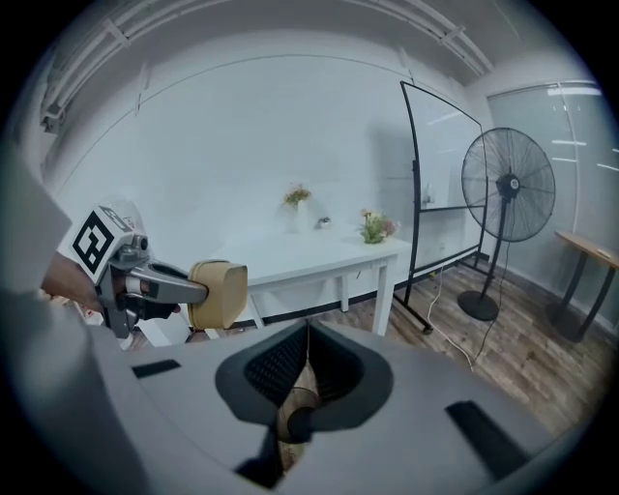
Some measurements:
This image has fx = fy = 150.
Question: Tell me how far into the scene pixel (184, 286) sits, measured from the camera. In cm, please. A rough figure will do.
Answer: 15cm

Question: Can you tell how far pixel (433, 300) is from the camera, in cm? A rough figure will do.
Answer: 109cm

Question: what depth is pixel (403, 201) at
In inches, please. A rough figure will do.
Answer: 43in

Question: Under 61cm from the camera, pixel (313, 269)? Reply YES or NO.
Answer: YES

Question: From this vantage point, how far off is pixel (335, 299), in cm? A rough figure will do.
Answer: 123cm

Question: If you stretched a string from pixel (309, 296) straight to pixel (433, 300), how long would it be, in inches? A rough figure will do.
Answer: 46in

